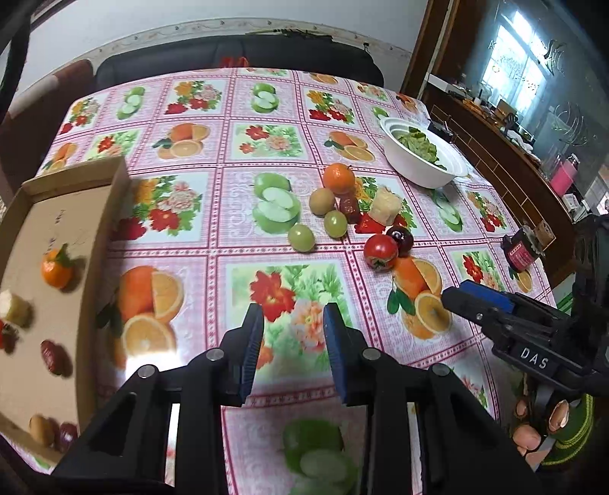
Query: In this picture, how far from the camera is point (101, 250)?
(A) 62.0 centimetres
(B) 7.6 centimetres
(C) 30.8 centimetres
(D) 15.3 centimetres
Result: (D)
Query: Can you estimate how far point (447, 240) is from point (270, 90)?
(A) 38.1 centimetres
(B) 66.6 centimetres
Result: (A)
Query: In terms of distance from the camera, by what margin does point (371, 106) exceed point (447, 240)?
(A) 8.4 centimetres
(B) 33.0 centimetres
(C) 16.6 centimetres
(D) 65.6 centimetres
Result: (C)
